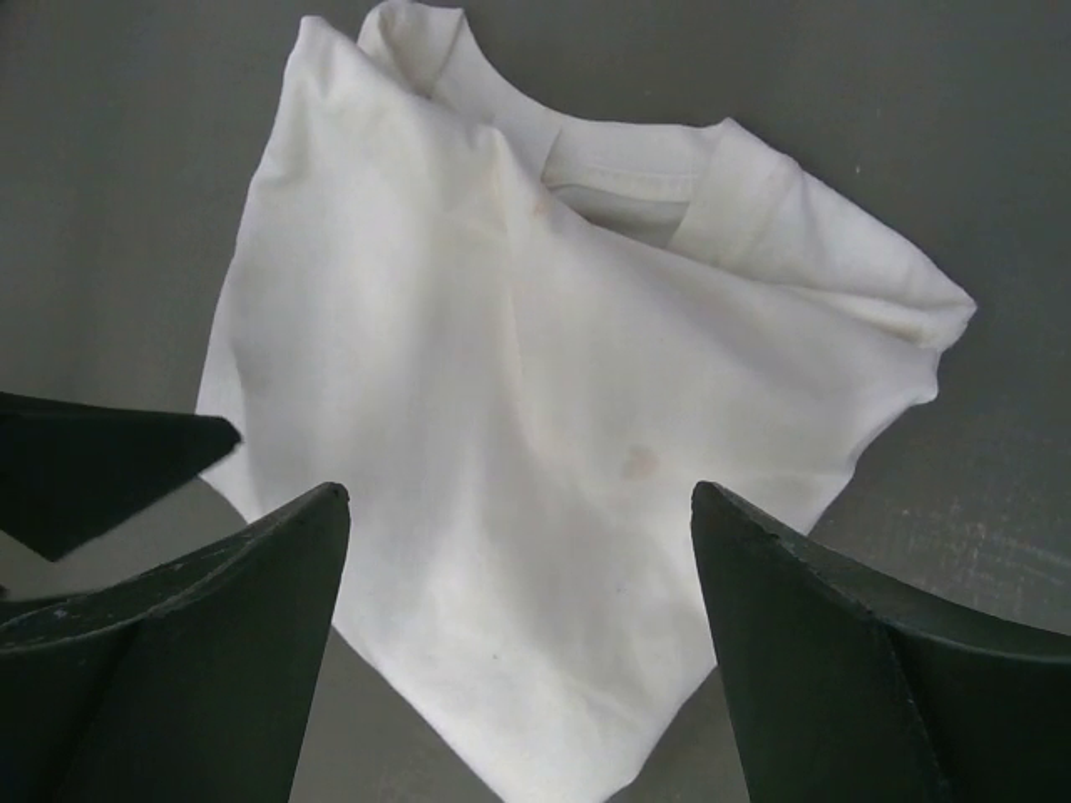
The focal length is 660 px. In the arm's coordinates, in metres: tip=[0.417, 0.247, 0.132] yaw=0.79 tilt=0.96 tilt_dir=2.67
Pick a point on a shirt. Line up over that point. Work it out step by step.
Shirt: at (553, 368)
Spot straight below the gripper: (622, 471)
Offset right in the image ≈ -0.022 m
Offset up in the image ≈ 0.035 m
Image right, in the arm's axes = (cos(yaw), sin(yaw)) = (cos(0.79), sin(0.79)) = (0.704, 0.710)
Image up, in the arm's axes = (-sin(yaw), cos(yaw)) = (-0.710, 0.704)
Move = offset right × image right + offset up × image up = -0.022 × (0.704, 0.710) + 0.035 × (-0.710, 0.704) = (-0.040, 0.009) m
Goal = tip + move = (0.417, 0.247) + (-0.040, 0.009) = (0.377, 0.256) m
Distance to move = √((-0.040)² + 0.009²) = 0.041 m
Lined up before the move (within 0.02 m)? 0.041 ≥ 0.02, so no
